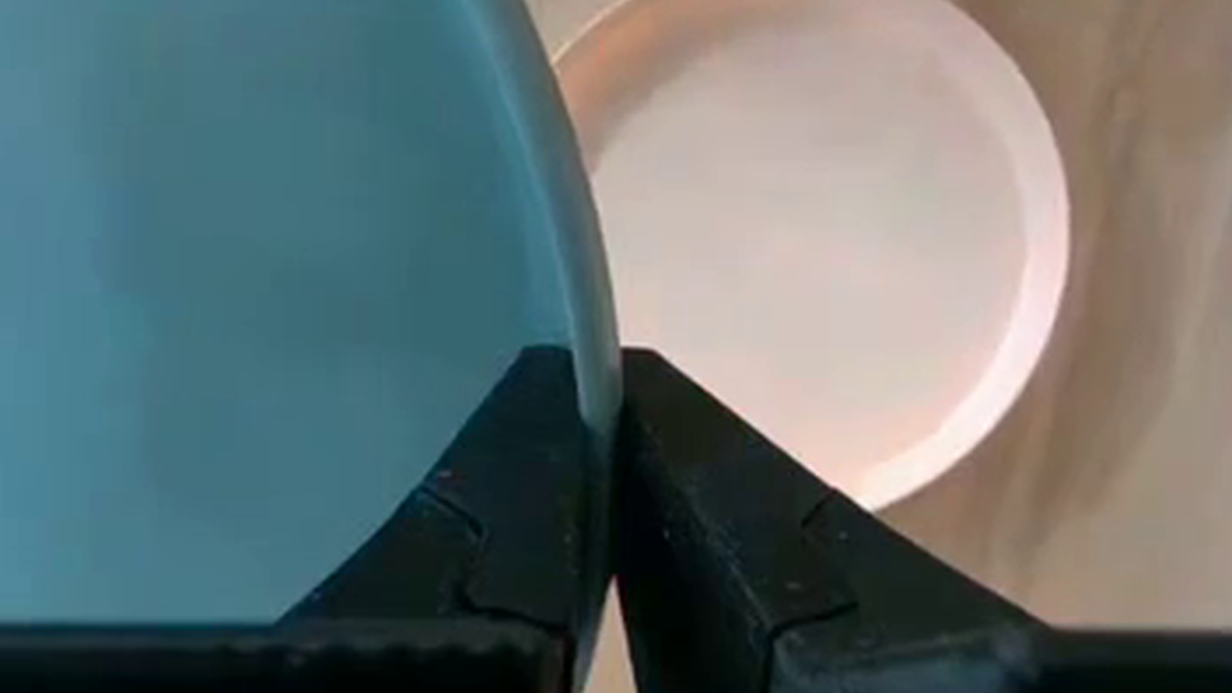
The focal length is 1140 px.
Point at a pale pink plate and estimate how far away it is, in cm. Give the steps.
Position in the image: (817, 138)
Edges: (590, 32), (1042, 350)
Apparent size = sqrt((1042 - 590)**2 + (350 - 32)**2) = 553 px
Actual size ~ 18.0 cm
Depth = focal length * actual size / apparent size = 1140 * 18.0 / 553 = 37.1 cm
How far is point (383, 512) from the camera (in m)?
0.122
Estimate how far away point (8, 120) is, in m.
0.128
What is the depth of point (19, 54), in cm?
12.3
